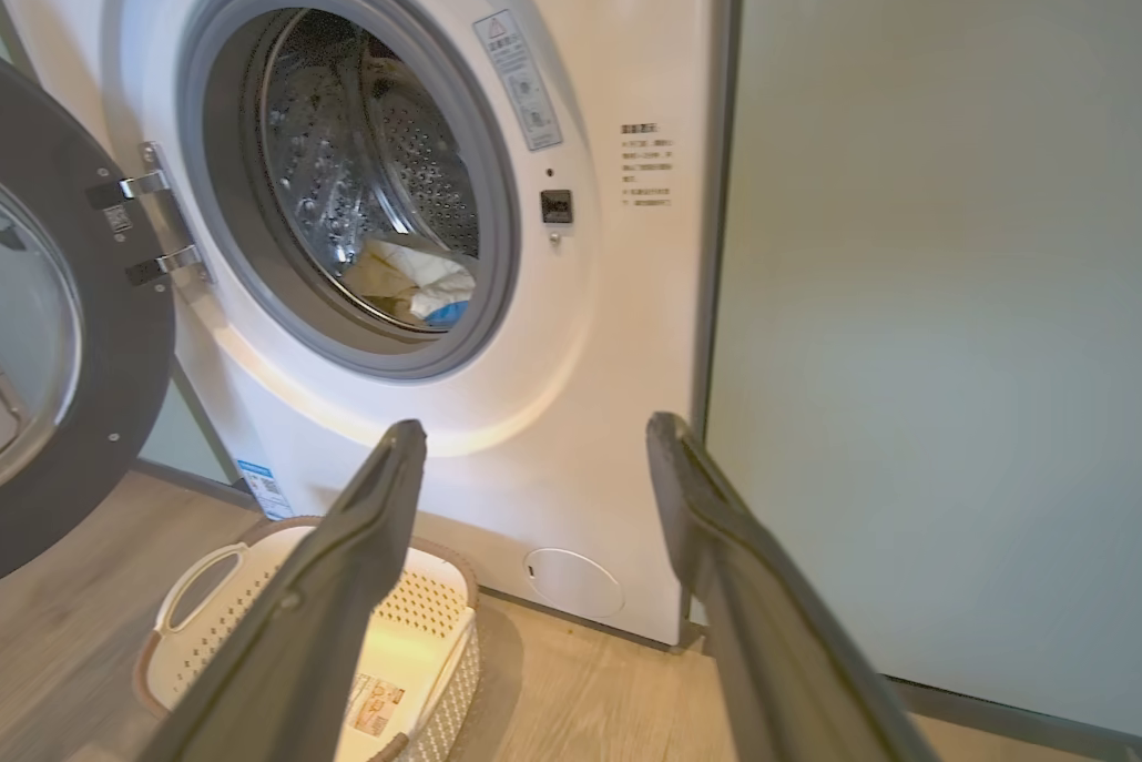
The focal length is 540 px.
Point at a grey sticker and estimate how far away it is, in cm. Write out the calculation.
Location: (518, 79)
Edges: (491, 16), (549, 145)
Size in the image = sqrt((549 - 491)^2 + (145 - 16)^2) = 141 px
True size: about 7.9 cm
Depth = focal length * true size / size in the image = 540 * 7.9 / 141 = 30.3 cm
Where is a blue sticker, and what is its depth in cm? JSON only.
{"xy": [263, 489], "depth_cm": 74.0}
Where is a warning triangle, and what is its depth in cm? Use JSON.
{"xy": [496, 27], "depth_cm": 30.9}
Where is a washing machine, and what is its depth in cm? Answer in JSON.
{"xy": [607, 329], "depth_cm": 37.5}
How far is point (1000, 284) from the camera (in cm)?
27.0
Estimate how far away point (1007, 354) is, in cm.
28.7
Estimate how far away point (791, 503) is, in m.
0.397
